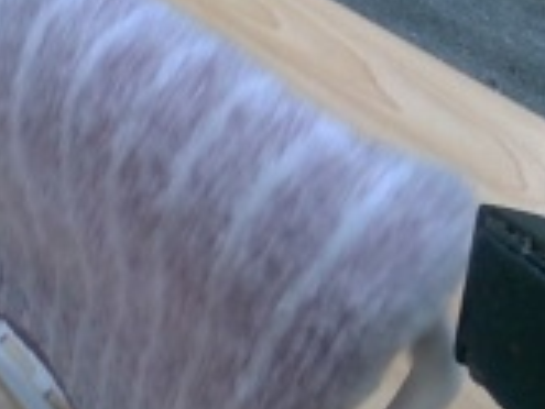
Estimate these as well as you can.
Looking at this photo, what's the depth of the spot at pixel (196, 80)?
Estimated at 102 millimetres.
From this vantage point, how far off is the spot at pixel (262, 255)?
Roughly 94 millimetres.
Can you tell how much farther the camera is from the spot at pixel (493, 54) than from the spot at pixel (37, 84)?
Looks like 1263 millimetres.
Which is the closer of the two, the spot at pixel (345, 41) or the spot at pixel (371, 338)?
The nearer one is the spot at pixel (371, 338).
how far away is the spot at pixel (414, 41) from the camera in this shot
About 1371 millimetres.
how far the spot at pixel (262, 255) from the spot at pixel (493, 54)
About 1360 millimetres apart.
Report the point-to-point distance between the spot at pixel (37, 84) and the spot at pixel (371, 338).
63 millimetres or so.
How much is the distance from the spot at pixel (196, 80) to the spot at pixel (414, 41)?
Around 1324 millimetres, point to point.
